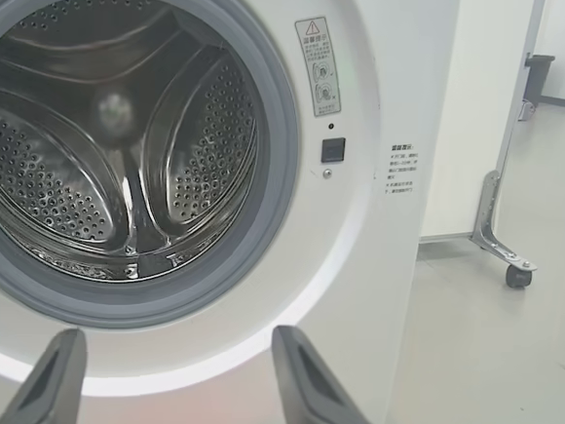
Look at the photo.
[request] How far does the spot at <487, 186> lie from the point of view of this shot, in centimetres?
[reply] 117.3 cm
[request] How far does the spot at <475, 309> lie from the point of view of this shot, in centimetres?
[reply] 102.1 cm
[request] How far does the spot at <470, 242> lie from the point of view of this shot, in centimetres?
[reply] 131.7 cm
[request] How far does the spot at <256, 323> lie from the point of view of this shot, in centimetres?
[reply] 47.4 cm
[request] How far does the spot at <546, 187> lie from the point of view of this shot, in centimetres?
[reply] 172.8 cm
